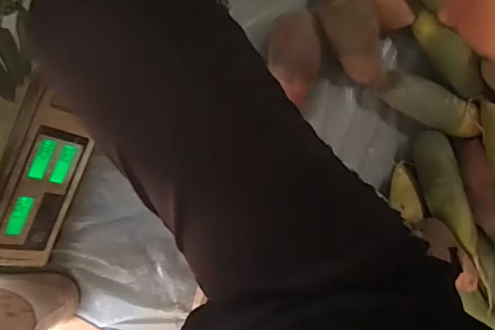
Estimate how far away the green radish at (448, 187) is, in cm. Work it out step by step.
Opposite edges: (436, 131), (474, 261)
True span ~ 20.5 cm
Span in the image = sqrt((474 - 436)**2 + (261 - 131)**2) = 135 px
Focal length ~ 440 px
Depth = focal length * true span / span in the image = 440 * 20.5 / 135 = 66.8 cm
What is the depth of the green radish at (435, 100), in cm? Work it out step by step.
Opposite edges: (382, 81), (480, 131)
True span ~ 16.4 cm
Span in the image = sqrt((480 - 382)**2 + (131 - 81)**2) = 110 px
Depth = focal length * true span / span in the image = 440 * 16.4 / 110 = 65.6 cm
